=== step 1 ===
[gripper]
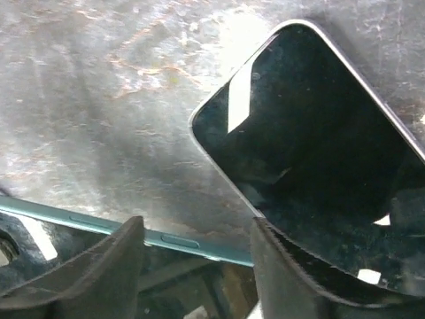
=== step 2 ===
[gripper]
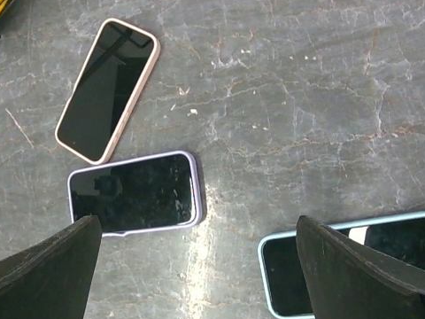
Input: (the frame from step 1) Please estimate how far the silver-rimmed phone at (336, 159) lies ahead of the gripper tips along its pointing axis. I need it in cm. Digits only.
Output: 1.2
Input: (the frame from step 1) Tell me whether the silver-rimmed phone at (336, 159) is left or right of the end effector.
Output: right
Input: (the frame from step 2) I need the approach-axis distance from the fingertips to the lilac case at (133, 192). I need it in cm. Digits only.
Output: 13.9
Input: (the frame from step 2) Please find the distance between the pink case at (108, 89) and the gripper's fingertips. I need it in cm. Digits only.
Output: 26.9
